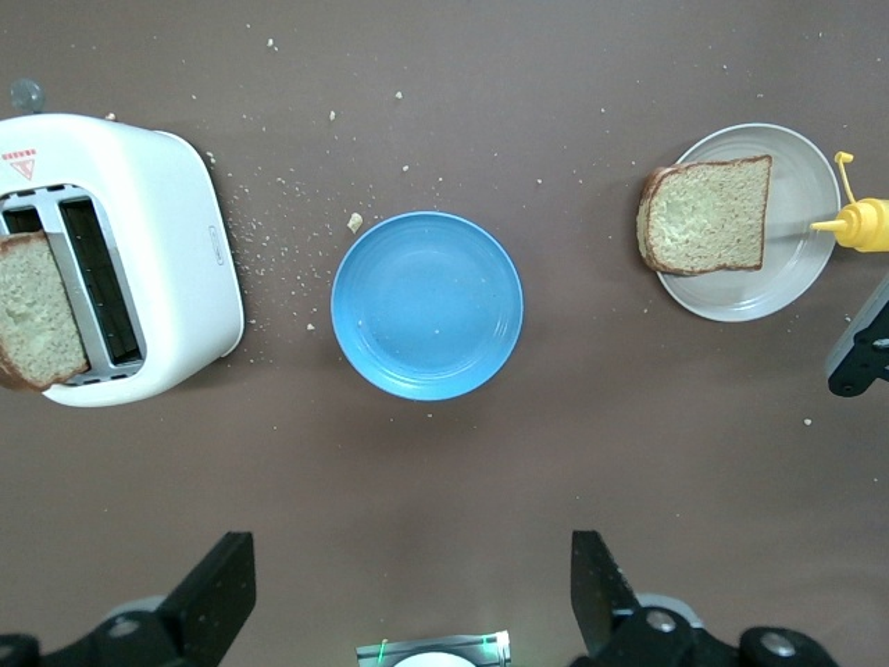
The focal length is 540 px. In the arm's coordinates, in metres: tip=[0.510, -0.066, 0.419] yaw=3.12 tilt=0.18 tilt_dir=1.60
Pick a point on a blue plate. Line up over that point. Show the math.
Blue plate: pixel (427, 306)
Where the gripper would land: (434, 292)
Offset right in the image ~ -0.009 m
Offset up in the image ~ -0.015 m
Image right, in the arm's axes = (cos(yaw), sin(yaw)) = (cos(3.12), sin(3.12)) = (-1.000, 0.022)
Image up, in the arm's axes = (-sin(yaw), cos(yaw)) = (-0.022, -1.000)
Move = offset right * image right + offset up * image up = -0.009 * (-1.000, 0.022) + (-0.015) * (-0.022, -1.000) = (0.009, 0.015) m
New position = tip + move = (0.510, -0.066) + (0.009, 0.015) = (0.519, -0.051) m
Length of the move = sqrt(0.009**2 + 0.015**2) = 0.017 m
Lined up to begin with (within 0.02 m)? 0.017 < 0.02, so yes
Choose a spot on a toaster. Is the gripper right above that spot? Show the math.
Toaster: pixel (121, 198)
Where the gripper would land: (434, 292)
Offset right in the image ~ -0.225 m
Offset up in the image ~ 0.103 m
Image right, in the arm's axes = (cos(yaw), sin(yaw)) = (cos(3.12), sin(3.12)) = (-1.000, 0.022)
Image up, in the arm's axes = (-sin(yaw), cos(yaw)) = (-0.022, -1.000)
Move = offset right * image right + offset up * image up = -0.225 * (-1.000, 0.022) + 0.103 * (-0.022, -1.000) = (0.223, -0.108) m
New position = tip + move = (0.510, -0.066) + (0.223, -0.108) = (0.733, -0.174) m
Length of the move = sqrt(0.223**2 + (-0.108)**2) = 0.248 m
Lined up (within 0.02 m)? 0.248 >= 0.02, so no
